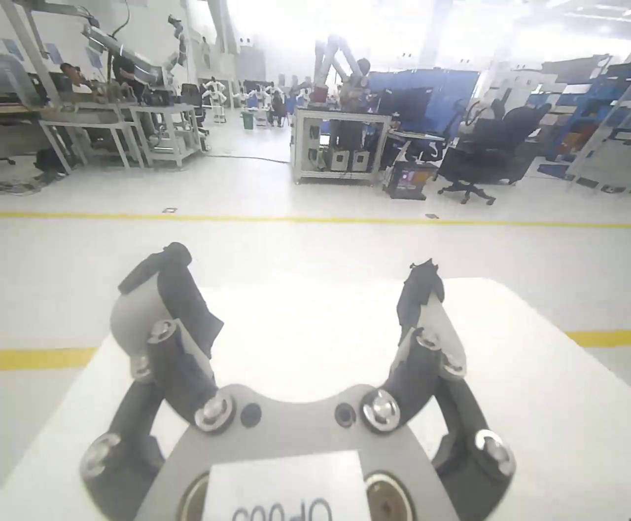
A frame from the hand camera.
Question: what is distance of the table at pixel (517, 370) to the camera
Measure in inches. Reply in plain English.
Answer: Along the camera's viewing axis, the table at pixel (517, 370) is 16.8 in out.

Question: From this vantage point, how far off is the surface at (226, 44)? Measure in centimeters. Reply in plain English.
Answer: The surface at (226, 44) appears at a camera distance of 515.4 cm.

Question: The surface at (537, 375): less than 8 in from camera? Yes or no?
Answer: no

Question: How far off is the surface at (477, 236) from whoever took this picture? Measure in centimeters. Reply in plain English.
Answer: From the lens, the surface at (477, 236) is about 224.2 cm away.

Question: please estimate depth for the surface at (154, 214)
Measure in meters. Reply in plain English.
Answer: The camera sees the surface at (154, 214) at a depth of 2.280 m.

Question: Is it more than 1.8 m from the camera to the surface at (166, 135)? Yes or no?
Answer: yes

